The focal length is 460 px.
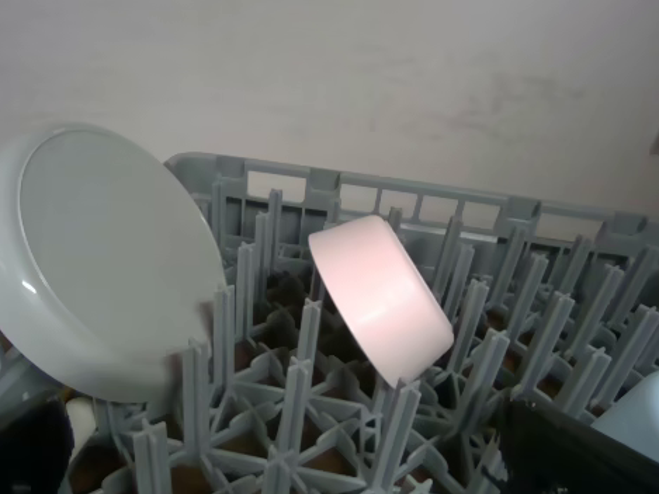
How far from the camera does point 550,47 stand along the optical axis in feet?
1.723

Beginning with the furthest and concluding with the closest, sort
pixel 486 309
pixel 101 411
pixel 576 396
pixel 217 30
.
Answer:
pixel 217 30, pixel 486 309, pixel 576 396, pixel 101 411

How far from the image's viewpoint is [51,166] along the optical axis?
22.7 cm

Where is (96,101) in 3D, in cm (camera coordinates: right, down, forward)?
(-31.2, -19.5, 58.2)

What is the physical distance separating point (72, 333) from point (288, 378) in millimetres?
103

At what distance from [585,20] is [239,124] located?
1.325ft

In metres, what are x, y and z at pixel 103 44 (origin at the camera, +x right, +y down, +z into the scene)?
(-0.286, -0.257, 0.549)

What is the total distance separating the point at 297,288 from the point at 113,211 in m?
0.195

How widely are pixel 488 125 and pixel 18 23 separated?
603 millimetres

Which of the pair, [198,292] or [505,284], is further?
[505,284]

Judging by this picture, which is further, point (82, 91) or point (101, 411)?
point (82, 91)

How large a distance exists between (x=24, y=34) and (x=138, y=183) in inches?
17.37

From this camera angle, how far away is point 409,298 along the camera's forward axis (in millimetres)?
266

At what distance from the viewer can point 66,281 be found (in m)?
0.208

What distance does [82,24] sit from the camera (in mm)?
540

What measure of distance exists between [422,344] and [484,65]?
1.303 ft

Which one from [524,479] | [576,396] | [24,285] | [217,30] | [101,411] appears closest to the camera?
[524,479]

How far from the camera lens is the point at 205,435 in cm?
24.9

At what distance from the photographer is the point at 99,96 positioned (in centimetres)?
57.8

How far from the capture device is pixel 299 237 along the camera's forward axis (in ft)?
1.539

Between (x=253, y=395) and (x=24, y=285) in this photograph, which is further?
(x=253, y=395)

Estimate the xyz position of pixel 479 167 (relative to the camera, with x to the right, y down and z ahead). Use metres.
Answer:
(0.186, -0.099, 0.591)

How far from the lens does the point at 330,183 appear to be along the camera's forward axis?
17.86 inches
